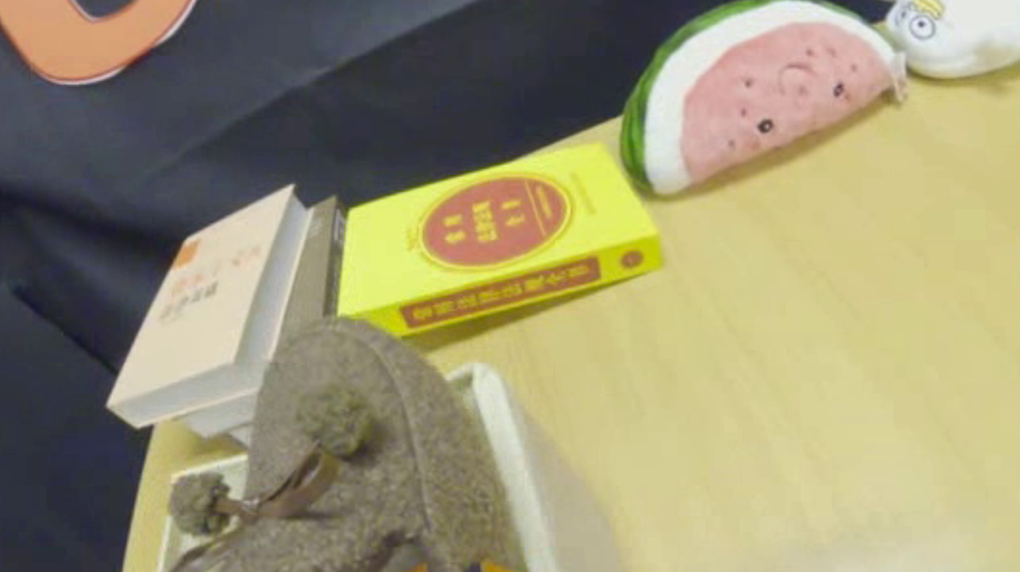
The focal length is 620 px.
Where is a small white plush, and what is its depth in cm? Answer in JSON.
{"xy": [963, 18], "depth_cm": 42.4}
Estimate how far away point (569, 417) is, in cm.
41.9
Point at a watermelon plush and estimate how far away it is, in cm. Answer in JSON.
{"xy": [761, 85], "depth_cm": 47.3}
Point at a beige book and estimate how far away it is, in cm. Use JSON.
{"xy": [214, 315], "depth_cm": 50.8}
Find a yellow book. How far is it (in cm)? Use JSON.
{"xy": [502, 238], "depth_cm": 51.2}
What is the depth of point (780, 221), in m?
0.479
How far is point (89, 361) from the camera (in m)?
0.883
